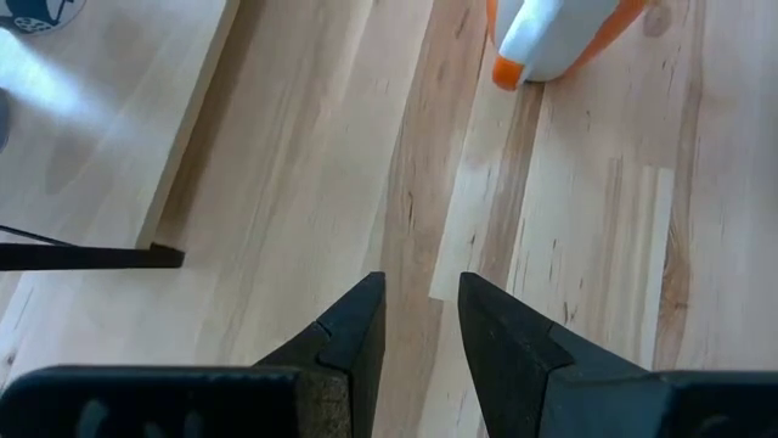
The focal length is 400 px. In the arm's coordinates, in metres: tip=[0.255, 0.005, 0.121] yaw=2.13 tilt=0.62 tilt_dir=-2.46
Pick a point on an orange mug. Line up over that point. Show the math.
Orange mug: at (550, 34)
Where the gripper would land: (428, 312)
Gap right in the image ≈ 0.058 m
Gap up in the image ≈ 0.122 m
Image right, in the arm's axes = (cos(yaw), sin(yaw)) = (cos(2.13), sin(2.13)) = (-0.531, 0.848)
Image up, in the arm's axes = (-sin(yaw), cos(yaw)) = (-0.848, -0.531)
Move = gap right × image right + gap up × image up = 0.058 × (-0.531, 0.848) + 0.122 × (-0.848, -0.531) = (-0.134, -0.016) m
Target = tip + move = (0.255, 0.005) + (-0.134, -0.016) = (0.121, -0.011) m
Length of the move = √((-0.134)² + (-0.016)²) = 0.135 m
Lined up already (within 0.02 m)? 0.135 ≥ 0.02, so no
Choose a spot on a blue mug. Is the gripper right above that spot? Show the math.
Blue mug: at (22, 22)
Where the gripper would land: (428, 312)
Gap right in the image ≈ -0.249 m
Gap up in the image ≈ 0.175 m
Image right, in the arm's axes = (cos(yaw), sin(yaw)) = (cos(2.13), sin(2.13)) = (-0.531, 0.848)
Image up, in the arm's axes = (-sin(yaw), cos(yaw)) = (-0.848, -0.531)
Move = gap right × image right + gap up × image up = -0.249 × (-0.531, 0.848) + 0.175 × (-0.848, -0.531) = (-0.016, -0.304) m
Target = tip + move = (0.255, 0.005) + (-0.016, -0.304) = (0.239, -0.299) m
Length of the move = √((-0.016)² + (-0.304)²) = 0.304 m
Lined up (within 0.02 m)? 0.304 ≥ 0.02, so no
